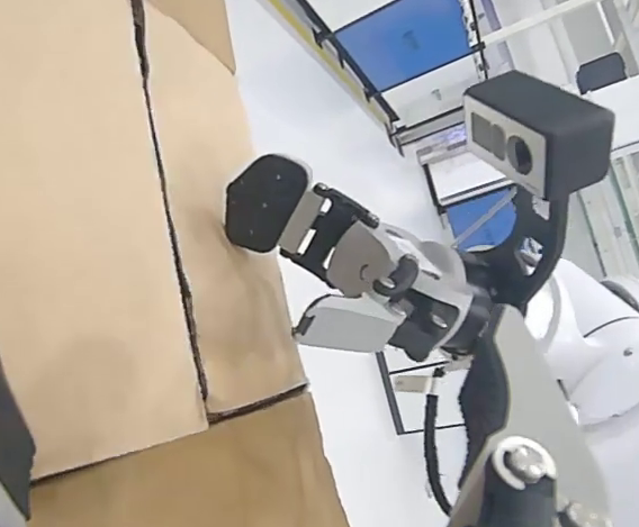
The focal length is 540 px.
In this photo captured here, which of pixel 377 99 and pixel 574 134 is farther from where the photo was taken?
pixel 377 99

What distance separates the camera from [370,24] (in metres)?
3.969

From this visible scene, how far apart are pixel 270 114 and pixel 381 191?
195.5 cm

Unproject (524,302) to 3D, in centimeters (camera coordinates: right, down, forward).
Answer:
(10.7, 2.1, 30.3)

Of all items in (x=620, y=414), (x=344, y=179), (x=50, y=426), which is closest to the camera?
(x=50, y=426)

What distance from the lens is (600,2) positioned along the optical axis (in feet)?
17.744

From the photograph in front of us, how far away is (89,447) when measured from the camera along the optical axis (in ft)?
0.557

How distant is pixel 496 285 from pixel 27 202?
9.44 inches

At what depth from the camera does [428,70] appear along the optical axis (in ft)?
15.713

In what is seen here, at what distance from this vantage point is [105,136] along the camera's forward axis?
21.6 centimetres

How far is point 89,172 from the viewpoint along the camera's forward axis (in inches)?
7.93

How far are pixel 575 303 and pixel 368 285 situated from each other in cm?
12.8

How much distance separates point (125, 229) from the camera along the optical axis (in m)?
0.214

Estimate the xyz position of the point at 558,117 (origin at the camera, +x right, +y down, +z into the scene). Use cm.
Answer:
(9.5, -5.9, 23.5)

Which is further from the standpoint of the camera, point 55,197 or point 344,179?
point 344,179

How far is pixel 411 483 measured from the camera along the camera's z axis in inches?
127.58

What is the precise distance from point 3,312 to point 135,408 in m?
0.067

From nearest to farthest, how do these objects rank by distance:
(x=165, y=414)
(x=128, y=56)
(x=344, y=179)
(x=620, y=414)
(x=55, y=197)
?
1. (x=55, y=197)
2. (x=165, y=414)
3. (x=128, y=56)
4. (x=620, y=414)
5. (x=344, y=179)

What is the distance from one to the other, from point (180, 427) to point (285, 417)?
99mm

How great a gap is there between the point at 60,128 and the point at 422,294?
0.181 m

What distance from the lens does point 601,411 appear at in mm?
347

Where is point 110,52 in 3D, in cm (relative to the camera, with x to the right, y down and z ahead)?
(-9.4, -9.7, 23.4)

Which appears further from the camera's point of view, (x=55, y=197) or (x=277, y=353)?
(x=277, y=353)
